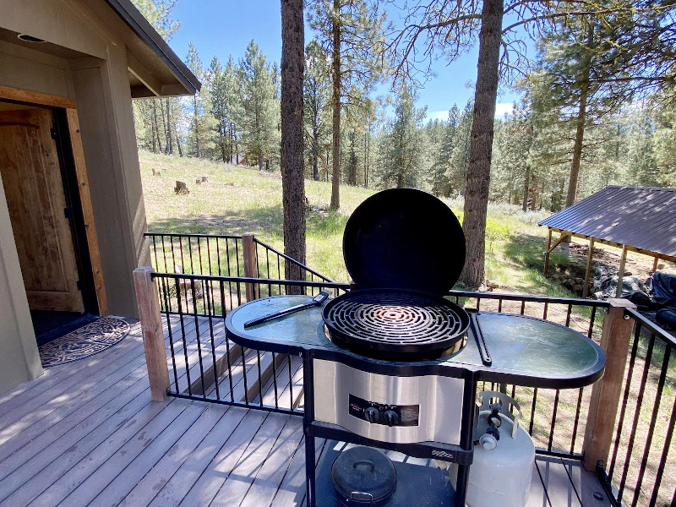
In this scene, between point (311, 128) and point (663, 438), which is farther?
point (311, 128)

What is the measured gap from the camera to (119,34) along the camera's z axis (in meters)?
3.84

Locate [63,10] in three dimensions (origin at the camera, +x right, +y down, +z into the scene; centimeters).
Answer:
(-253, -224, 319)

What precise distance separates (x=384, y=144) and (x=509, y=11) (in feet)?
87.7

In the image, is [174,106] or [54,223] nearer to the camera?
[54,223]

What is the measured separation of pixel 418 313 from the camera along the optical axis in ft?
5.74

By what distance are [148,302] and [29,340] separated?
1.38 meters

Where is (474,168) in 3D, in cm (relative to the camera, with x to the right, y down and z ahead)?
(266, -165, 674)

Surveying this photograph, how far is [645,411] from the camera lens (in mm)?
4367

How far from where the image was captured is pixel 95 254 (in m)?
4.08

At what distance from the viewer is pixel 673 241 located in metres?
7.34

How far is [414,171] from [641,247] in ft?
71.2

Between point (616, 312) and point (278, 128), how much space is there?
27229 mm

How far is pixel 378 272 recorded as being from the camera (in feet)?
7.07

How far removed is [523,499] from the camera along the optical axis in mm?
1671

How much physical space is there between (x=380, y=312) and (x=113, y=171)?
3707 mm

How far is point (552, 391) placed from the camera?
4.86 m

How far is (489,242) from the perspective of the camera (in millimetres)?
13344

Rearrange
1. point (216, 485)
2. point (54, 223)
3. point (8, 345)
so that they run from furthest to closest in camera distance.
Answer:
point (54, 223) → point (8, 345) → point (216, 485)

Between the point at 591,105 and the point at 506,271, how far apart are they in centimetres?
583

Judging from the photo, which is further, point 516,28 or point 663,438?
point 516,28

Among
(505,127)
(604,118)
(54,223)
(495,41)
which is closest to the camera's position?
(54,223)

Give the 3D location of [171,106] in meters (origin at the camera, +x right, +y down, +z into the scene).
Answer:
(-16.00, -14.21, 33.38)
